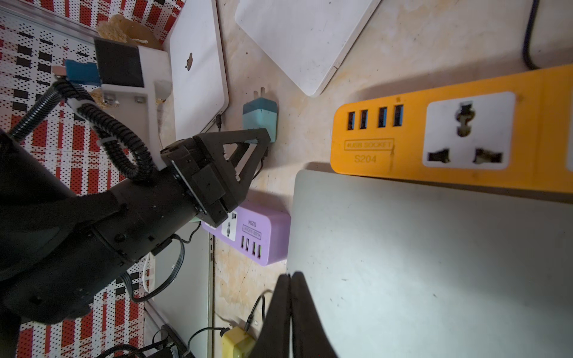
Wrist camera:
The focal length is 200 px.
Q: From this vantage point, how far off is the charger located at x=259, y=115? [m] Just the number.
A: 0.225
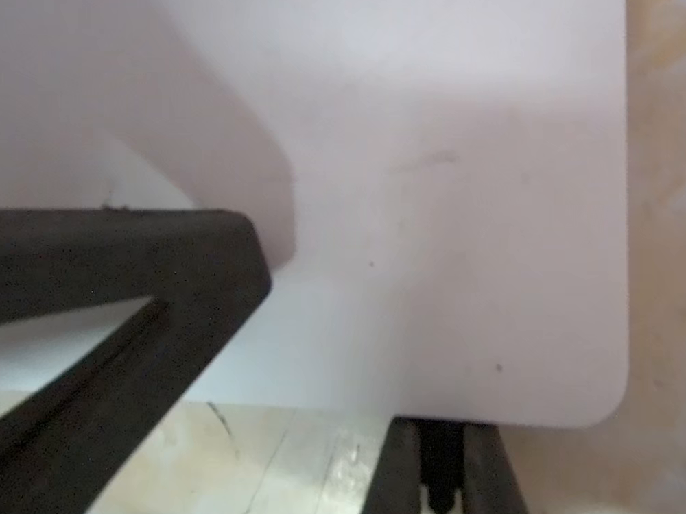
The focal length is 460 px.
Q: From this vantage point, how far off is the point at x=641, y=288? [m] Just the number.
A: 0.083
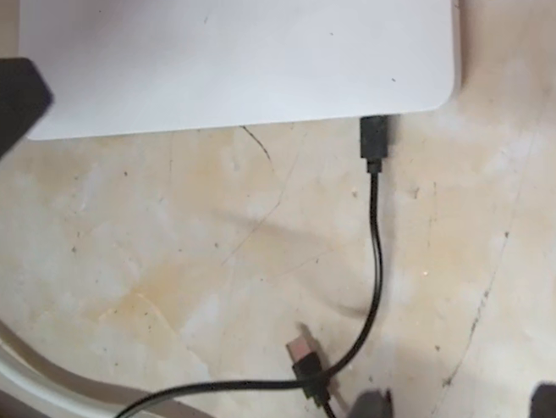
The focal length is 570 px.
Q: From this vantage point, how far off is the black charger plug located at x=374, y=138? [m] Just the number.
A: 0.204
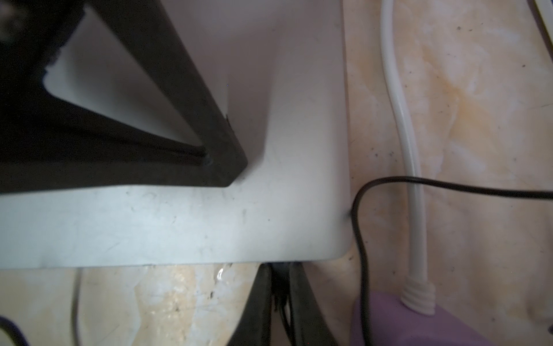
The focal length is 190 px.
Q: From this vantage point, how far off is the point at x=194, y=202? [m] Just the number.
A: 0.093
